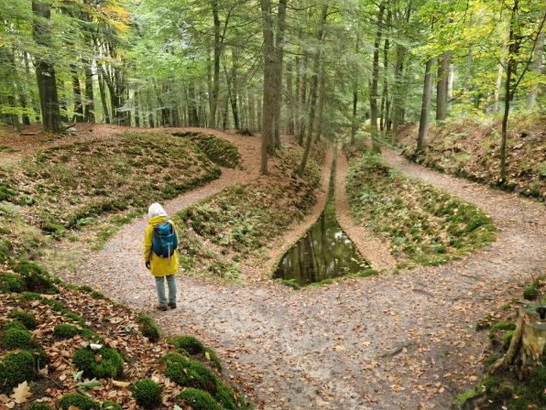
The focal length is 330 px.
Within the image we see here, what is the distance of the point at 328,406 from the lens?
16.6ft

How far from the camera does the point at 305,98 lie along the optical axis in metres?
27.9

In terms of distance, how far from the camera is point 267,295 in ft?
28.6

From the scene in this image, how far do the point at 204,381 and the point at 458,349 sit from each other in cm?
425

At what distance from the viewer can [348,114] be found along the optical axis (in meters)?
19.3

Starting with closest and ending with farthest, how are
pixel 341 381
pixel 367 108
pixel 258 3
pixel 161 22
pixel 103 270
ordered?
1. pixel 341 381
2. pixel 103 270
3. pixel 258 3
4. pixel 161 22
5. pixel 367 108

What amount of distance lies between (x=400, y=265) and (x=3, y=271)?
31.0 ft

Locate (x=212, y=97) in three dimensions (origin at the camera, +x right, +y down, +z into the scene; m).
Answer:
(-4.00, -7.10, 21.93)

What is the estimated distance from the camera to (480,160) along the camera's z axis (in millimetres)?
14170

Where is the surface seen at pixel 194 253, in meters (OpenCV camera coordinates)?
(-2.48, 1.52, 10.69)

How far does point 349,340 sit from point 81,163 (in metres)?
11.9

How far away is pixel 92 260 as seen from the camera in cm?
880

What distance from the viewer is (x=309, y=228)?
1629cm

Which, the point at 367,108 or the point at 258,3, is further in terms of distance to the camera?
the point at 367,108

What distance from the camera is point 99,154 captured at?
1442cm

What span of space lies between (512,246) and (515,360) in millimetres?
5316

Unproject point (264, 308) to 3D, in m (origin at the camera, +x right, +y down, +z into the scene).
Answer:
(-0.20, 2.44, 7.92)

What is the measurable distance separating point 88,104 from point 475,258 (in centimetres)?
2538

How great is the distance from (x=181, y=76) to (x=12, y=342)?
2229 cm

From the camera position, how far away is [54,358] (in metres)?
3.66

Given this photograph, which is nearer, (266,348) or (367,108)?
(266,348)

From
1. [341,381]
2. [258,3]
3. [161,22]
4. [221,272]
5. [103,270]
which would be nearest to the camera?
[341,381]
